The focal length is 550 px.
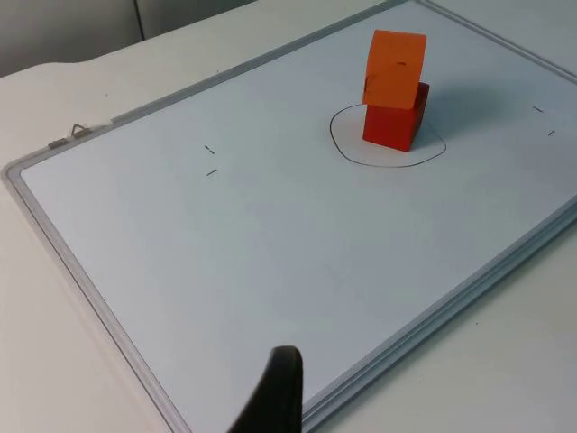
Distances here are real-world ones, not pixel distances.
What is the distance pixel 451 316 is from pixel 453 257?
0.059m

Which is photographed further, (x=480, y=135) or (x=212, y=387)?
(x=480, y=135)

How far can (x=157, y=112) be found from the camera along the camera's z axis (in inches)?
24.57

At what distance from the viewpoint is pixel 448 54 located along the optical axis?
0.694m

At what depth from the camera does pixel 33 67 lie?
70.5 centimetres

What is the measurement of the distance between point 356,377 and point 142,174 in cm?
29.4

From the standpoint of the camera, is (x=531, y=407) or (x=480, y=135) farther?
(x=480, y=135)

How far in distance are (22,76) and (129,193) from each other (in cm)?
27.6

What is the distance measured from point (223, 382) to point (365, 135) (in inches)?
11.72

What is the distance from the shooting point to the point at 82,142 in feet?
1.944

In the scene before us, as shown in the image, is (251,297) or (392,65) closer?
(251,297)

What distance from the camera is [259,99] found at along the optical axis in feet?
2.087

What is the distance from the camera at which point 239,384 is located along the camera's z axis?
16.13 inches

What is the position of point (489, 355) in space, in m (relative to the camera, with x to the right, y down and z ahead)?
(0.151, 0.099, 0.426)

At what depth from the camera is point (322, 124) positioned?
60.4cm

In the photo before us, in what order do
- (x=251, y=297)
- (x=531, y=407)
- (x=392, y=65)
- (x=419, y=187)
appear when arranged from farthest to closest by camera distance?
1. (x=419, y=187)
2. (x=392, y=65)
3. (x=251, y=297)
4. (x=531, y=407)

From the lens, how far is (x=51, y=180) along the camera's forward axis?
0.554 meters

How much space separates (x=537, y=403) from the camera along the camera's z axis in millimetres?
401

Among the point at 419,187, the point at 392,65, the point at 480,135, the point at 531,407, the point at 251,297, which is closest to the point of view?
the point at 531,407

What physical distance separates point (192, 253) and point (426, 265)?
0.674 feet

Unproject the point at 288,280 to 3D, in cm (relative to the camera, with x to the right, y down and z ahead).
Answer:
(-0.2, 4.6, 46.9)

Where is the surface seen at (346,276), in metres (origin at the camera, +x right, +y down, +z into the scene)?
(0.047, 0.043, 0.472)

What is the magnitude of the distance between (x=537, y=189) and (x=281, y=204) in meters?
0.247
